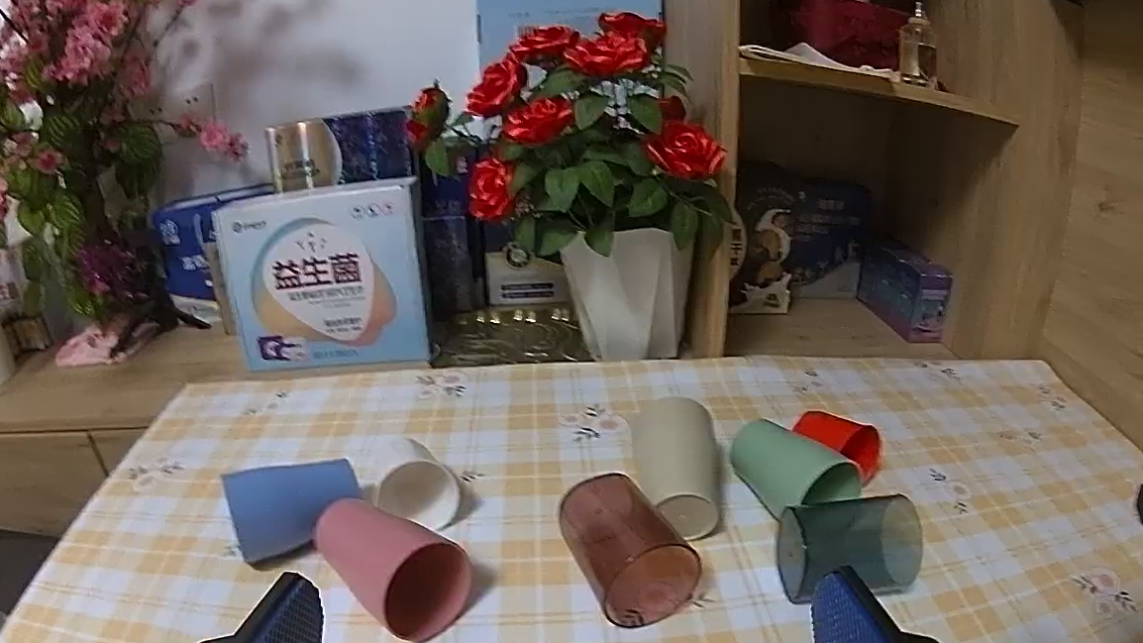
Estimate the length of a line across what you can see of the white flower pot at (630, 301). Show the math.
Actual size ≈ 14.1 cm
Opposite edges: (573, 298), (688, 291)
Size in pixels = √((688 - 573)² + (298 - 291)²) = 115 px
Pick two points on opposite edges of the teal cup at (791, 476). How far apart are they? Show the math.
Actual size ≈ 6.6 cm
Opposite edges: (773, 515), (810, 439)
Size in pixels = √((810 - 773)² + (515 - 439)²) = 85 px
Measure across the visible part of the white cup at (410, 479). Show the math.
Actual size ≈ 7.6 cm
Opposite edges: (371, 464), (460, 500)
Size in pixels = √((460 - 371)² + (500 - 464)²) = 96 px
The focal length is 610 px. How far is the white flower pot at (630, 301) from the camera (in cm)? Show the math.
Distance from the camera = focal length × actual size / size in pixels = 610 × 14.1 / 115 = 74.8 cm
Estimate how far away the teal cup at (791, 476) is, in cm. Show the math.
Distance from the camera = focal length × actual size / size in pixels = 610 × 6.6 / 85 = 47.4 cm
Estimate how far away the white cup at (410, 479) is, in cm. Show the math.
Distance from the camera = focal length × actual size / size in pixels = 610 × 7.6 / 96 = 48.3 cm
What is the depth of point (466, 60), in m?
0.881
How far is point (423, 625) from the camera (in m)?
0.386
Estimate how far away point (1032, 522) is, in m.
0.440
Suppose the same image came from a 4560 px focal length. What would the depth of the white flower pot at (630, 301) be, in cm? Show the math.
Distance from the camera = focal length × actual size / size in pixels = 4560 × 14.1 / 115 = 559.1 cm
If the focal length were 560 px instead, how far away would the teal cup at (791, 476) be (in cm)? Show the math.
Distance from the camera = focal length × actual size / size in pixels = 560 × 6.6 / 85 = 43.5 cm
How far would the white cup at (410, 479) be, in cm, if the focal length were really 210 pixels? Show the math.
Distance from the camera = focal length × actual size / size in pixels = 210 × 7.6 / 96 = 16.6 cm
